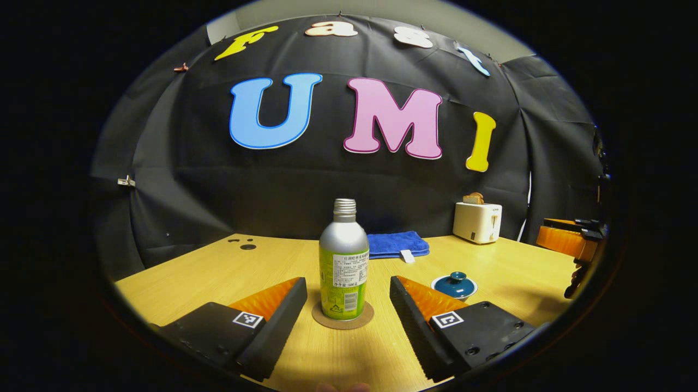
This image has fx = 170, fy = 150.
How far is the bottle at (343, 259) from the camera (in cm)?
19.4
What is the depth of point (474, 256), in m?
0.401
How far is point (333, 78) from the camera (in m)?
0.460
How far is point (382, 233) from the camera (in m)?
0.593
